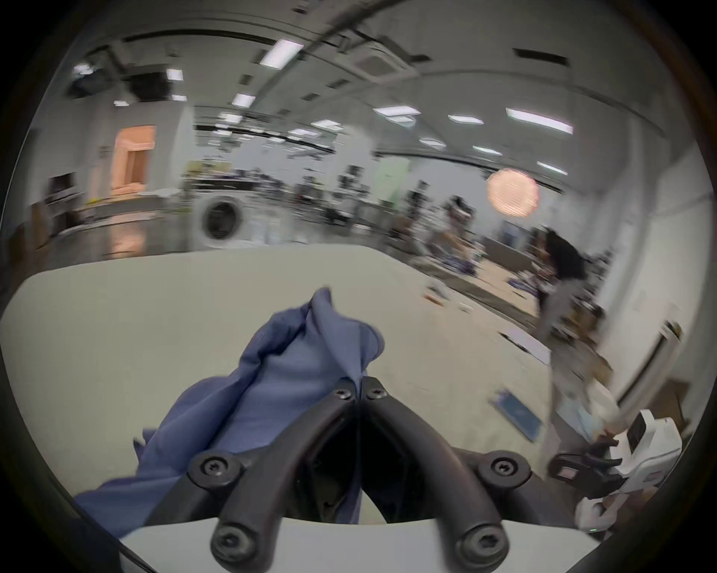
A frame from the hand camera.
Is the spot at pixel x=344, y=235 less than 2 meters out from the lens? True or false?
false

Is the spot at pixel x=350, y=138 less than 9 meters out from the lens? True or false?
true

Is the spot at pixel x=337, y=201 less than 2 meters out from the lens? True or false?
false

